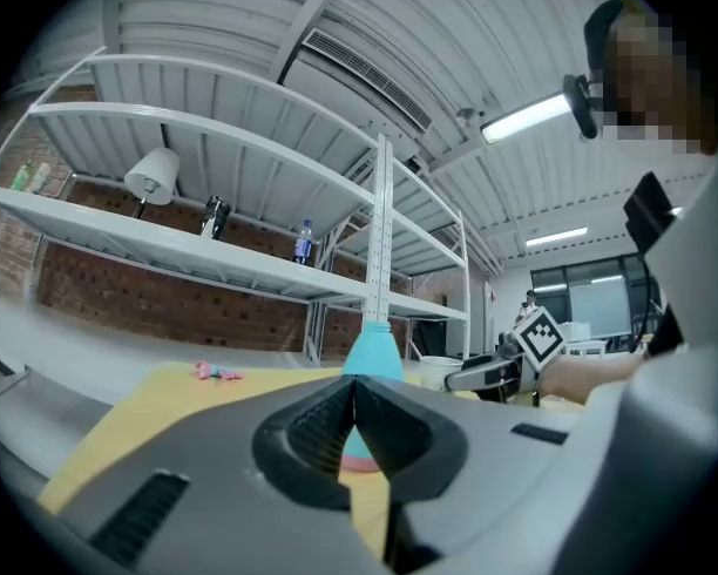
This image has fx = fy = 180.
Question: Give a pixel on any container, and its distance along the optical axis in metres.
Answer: (370, 351), 0.158 m

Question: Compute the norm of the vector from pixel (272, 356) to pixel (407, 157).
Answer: That's roughly 2.062 m.

